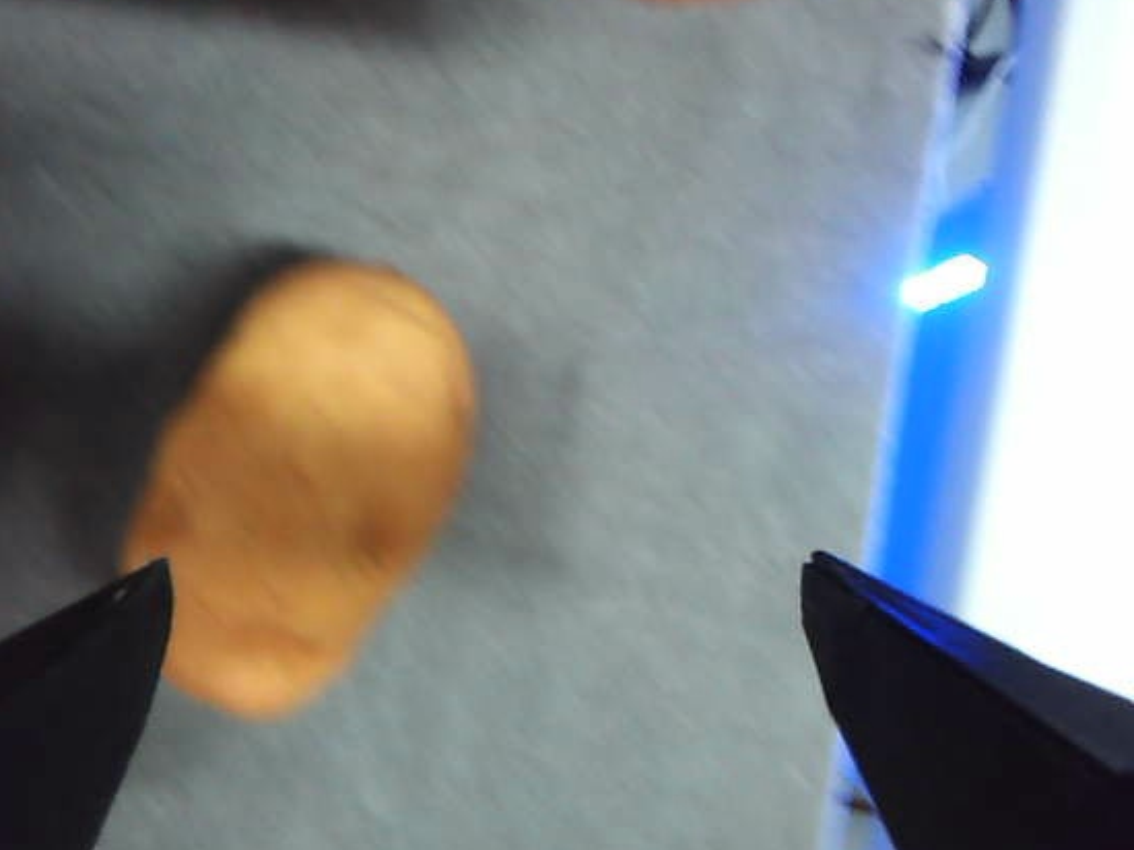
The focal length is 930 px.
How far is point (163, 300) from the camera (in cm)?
22.8
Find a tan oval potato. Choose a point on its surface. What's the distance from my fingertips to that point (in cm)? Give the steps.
Where the fingertips would meet: pixel (489, 588), depth ≈ 13.3 cm
Tan oval potato: pixel (312, 454), depth ≈ 17.8 cm
Forward = object depth − fingertip depth = 17.8 − 13.3 = 4.5 cm
Right of the fingertips ≈ -3.4 cm
Down from the fingertips ≈ -1.6 cm
Distance = √(forward² + right² + down²) = √(4.5² + (-3.4)² + (-1.6)²) = 5.9 cm
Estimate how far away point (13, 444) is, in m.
0.22
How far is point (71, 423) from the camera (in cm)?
22.5
